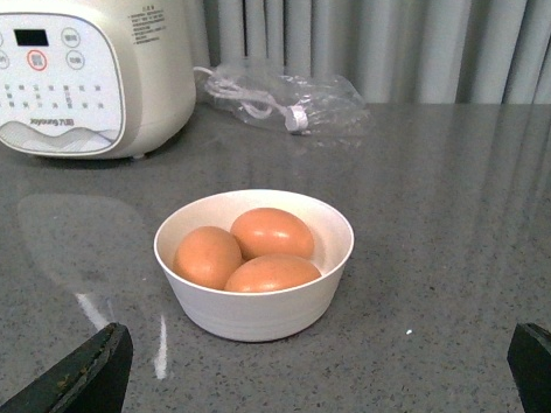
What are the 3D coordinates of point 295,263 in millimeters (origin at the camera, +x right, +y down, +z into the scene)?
(11, 32, 259)

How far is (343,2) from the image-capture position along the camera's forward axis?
669 millimetres

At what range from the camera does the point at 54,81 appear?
0.432 m

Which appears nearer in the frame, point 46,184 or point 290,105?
point 46,184

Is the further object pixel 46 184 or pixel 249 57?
pixel 249 57

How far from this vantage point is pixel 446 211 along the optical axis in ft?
1.316

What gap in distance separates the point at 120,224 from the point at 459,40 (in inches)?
21.68

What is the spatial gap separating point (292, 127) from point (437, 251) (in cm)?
28.4

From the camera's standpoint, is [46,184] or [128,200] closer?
[128,200]

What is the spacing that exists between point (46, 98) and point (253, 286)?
319 millimetres

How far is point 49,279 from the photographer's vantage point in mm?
319

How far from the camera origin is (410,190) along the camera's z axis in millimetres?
439

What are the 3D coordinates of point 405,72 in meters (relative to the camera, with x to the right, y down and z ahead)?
(0.200, -0.205, 0.723)

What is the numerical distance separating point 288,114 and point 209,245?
1.111ft

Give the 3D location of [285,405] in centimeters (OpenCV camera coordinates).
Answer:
(0.5, 9.8, 22.3)

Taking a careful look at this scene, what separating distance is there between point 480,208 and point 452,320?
16.1 centimetres

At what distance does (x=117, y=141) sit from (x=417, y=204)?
0.291 m

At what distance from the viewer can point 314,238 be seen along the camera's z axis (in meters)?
0.309

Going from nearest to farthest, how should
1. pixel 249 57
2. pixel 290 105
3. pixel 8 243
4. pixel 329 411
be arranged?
1. pixel 329 411
2. pixel 8 243
3. pixel 290 105
4. pixel 249 57

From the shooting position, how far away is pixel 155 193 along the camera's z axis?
17.40 inches

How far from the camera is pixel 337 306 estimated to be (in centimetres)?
28.9

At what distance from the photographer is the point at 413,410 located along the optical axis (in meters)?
0.220

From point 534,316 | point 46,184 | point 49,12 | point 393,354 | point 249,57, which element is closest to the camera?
point 393,354
